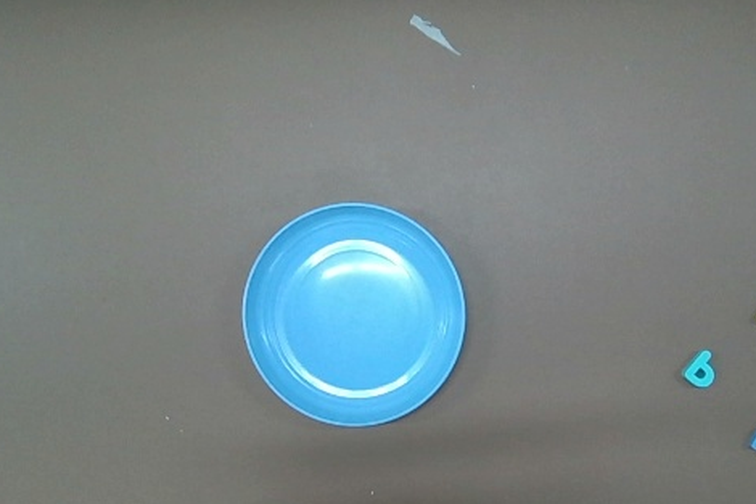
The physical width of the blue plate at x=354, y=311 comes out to 19.6cm.
